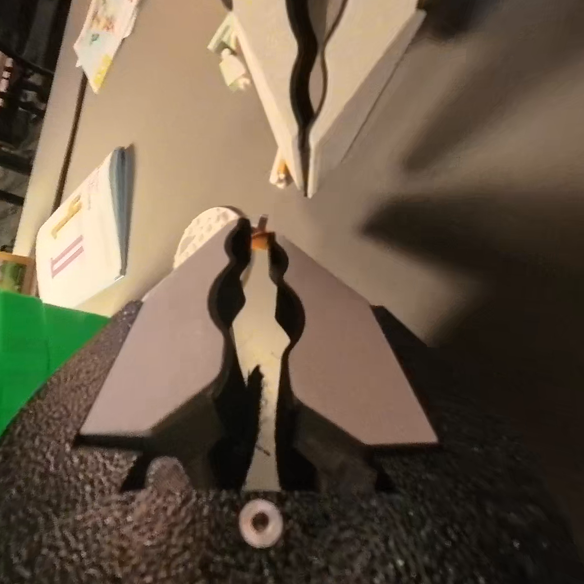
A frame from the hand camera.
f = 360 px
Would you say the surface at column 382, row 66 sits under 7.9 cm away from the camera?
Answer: no
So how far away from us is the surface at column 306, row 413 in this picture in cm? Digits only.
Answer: 7.1
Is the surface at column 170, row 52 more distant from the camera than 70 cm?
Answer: no
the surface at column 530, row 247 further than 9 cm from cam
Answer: yes
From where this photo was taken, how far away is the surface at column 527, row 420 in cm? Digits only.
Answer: 11.3
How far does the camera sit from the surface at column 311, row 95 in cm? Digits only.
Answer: 18.3
